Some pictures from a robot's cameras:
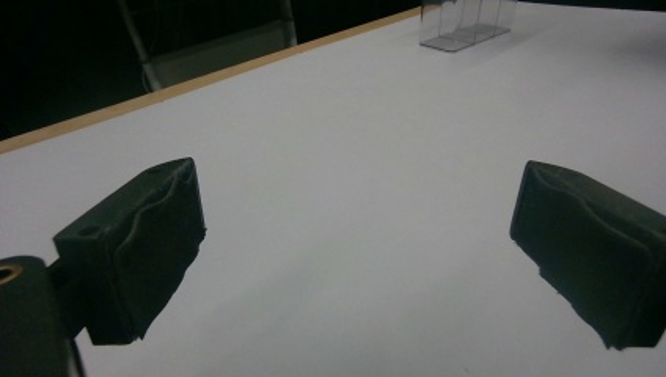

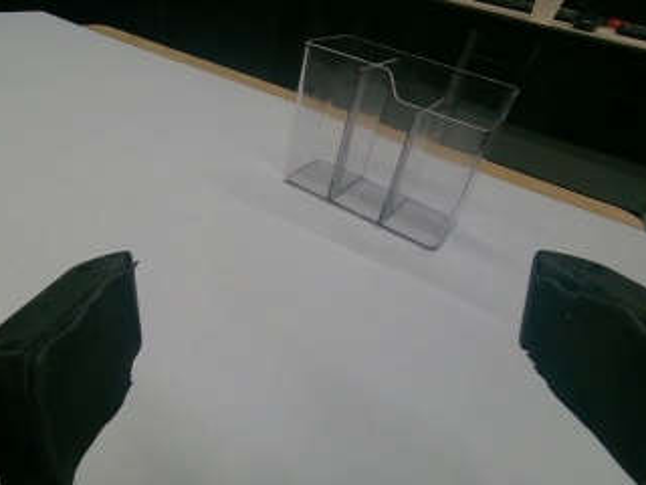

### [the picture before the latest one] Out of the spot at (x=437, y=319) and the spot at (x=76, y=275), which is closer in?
the spot at (x=76, y=275)

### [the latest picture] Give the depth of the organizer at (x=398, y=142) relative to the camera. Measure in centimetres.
~27.7 cm

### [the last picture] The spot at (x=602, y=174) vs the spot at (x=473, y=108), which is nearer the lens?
the spot at (x=473, y=108)

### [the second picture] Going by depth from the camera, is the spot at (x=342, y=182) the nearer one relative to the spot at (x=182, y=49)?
yes

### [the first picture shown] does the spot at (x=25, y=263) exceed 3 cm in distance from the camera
yes

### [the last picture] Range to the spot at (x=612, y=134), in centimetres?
~158.8 cm

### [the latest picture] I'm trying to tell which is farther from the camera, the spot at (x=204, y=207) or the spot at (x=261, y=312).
the spot at (x=204, y=207)

